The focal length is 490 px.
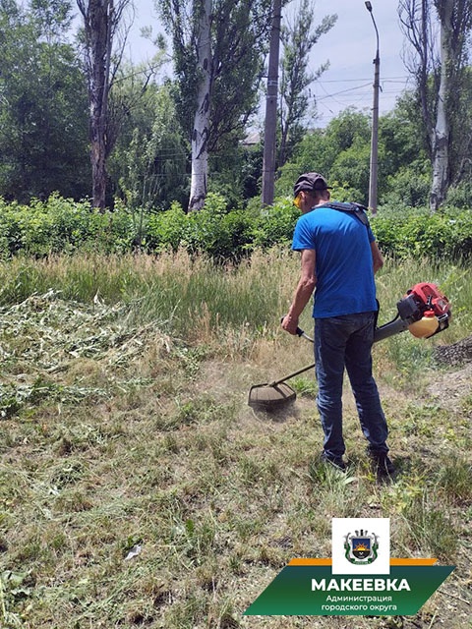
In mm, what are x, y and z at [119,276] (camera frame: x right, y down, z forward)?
(-1522, -494, 6445)

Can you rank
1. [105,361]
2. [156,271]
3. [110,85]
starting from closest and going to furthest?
[105,361], [156,271], [110,85]

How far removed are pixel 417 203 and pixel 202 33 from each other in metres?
18.2

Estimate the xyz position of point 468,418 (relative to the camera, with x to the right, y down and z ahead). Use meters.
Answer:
(1.88, 0.84, 3.99)

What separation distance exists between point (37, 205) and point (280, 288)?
619 centimetres

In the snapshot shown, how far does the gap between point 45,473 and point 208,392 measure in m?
1.68

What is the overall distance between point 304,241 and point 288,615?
1963mm

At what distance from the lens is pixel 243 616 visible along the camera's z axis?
213 centimetres

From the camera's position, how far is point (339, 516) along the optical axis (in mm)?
2730

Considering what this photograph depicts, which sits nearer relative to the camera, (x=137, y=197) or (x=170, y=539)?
(x=170, y=539)

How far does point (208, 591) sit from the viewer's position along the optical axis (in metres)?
2.27

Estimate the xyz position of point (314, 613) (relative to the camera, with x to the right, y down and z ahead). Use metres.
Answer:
(0.33, 1.27, 2.09)

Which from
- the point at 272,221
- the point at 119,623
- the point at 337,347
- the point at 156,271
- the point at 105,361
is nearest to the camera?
the point at 119,623

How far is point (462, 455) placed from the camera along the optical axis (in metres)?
3.38

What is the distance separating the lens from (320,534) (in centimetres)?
262

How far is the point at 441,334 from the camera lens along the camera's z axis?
222 inches

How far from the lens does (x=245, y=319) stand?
5.82 metres

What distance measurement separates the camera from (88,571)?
2379 millimetres

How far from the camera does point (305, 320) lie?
5.52 metres

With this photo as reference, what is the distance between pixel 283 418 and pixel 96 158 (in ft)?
35.6

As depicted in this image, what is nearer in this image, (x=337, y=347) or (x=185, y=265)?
(x=337, y=347)

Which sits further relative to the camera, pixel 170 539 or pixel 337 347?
pixel 337 347

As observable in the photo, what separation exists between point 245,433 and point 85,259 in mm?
4120
